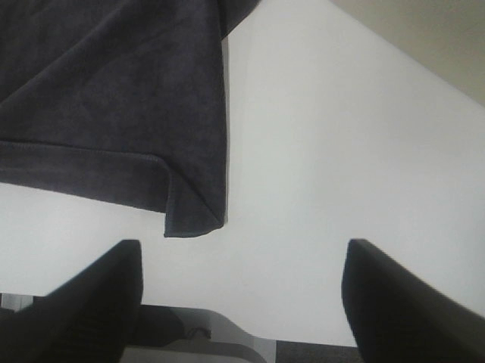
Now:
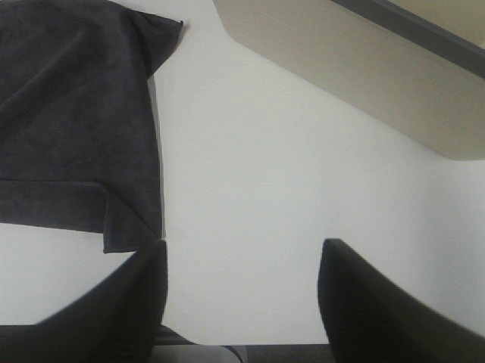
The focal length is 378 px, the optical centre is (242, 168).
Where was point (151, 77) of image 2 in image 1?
[226, 39]
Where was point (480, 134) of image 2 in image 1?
out of view
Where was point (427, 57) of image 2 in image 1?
out of view
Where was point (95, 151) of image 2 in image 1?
[156, 121]
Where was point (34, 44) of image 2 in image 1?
out of view
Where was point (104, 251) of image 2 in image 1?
[165, 235]
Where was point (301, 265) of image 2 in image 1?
hidden
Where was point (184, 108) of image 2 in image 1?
[260, 79]
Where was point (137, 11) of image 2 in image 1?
out of view
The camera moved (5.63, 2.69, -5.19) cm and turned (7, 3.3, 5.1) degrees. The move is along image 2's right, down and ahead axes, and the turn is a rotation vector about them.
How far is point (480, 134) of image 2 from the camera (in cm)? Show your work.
Same point in image 1: out of view, so can't triangulate
Estimated depth ≈ 30.5 cm
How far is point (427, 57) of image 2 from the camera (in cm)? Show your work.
Same point in image 1: out of view, so can't triangulate
Estimated depth ≈ 24.8 cm
